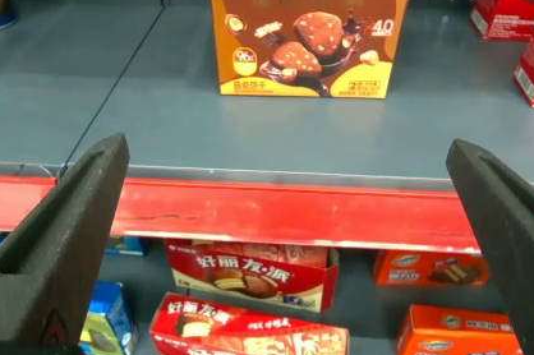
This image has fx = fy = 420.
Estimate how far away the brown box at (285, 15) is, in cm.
29.8
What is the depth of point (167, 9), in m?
0.507
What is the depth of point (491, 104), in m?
0.338
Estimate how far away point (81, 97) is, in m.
0.355
